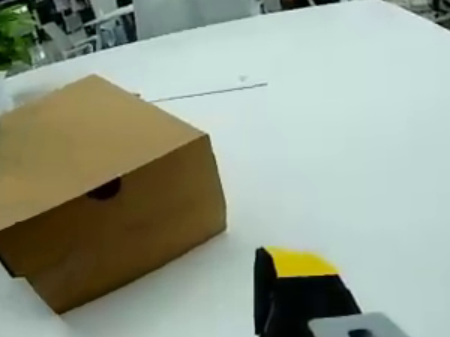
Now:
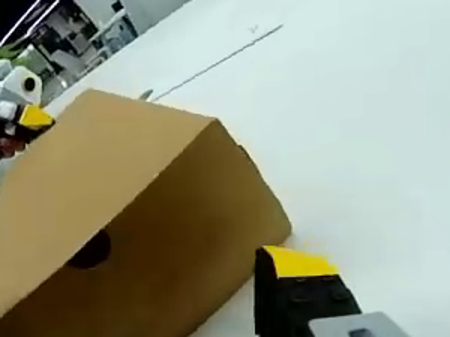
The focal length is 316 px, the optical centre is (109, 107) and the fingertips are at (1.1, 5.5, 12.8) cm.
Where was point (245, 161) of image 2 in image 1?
[213, 168]
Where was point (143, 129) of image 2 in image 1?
[142, 121]
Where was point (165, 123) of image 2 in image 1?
[162, 123]
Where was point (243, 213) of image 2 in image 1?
[200, 203]
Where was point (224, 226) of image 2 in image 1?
[185, 208]
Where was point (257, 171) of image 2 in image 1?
[218, 178]
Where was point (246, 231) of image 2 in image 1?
[198, 215]
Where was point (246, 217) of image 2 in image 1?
[201, 206]
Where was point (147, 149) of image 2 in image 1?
[145, 137]
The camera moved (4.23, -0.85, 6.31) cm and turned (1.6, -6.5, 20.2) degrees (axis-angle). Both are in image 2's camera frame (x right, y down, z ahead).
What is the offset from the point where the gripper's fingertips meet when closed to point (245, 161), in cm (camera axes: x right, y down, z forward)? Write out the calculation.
In image 1: (213, 168)
Lens distortion: too large to triangulate
Estimated depth ≈ 13.5 cm
Right of the camera ≈ 6.3 cm
Down from the camera ≈ 2.5 cm
From the fingertips = (right, down, depth) − fingertips = (6.3, 2.5, 13.5) − (1.1, 5.5, 12.8) = (5.2, -3.0, 0.7) cm
Would closing now pinch that exact spot? no
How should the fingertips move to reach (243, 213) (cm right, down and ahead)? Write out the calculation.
In image 1: (200, 203)
Lens distortion: too large to triangulate
Estimated depth ≈ 14.0 cm
Right of the camera ≈ 6.6 cm
Down from the camera ≈ 5.3 cm
From the fingertips = (right, down, depth) − fingertips = (6.6, 5.3, 14.0) − (1.1, 5.5, 12.8) = (5.5, -0.2, 1.2) cm
Would closing now pinch that exact spot? no
